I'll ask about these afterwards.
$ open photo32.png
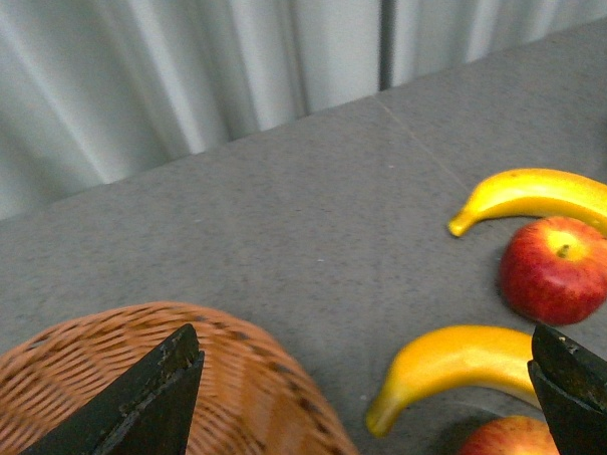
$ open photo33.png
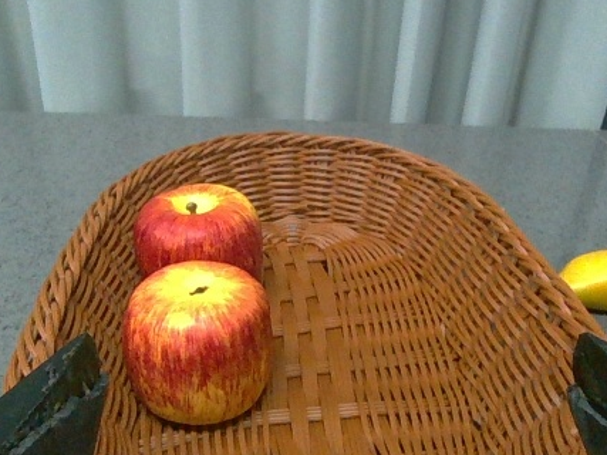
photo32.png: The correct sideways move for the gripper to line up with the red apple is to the right.
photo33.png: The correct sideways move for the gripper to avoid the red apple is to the right.
